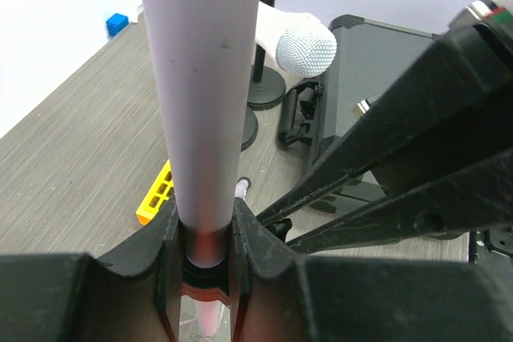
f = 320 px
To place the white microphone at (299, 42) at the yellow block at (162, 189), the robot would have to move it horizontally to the left in the image.
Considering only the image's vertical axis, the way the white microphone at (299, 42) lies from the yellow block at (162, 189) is up.
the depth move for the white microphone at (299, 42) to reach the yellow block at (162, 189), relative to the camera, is farther
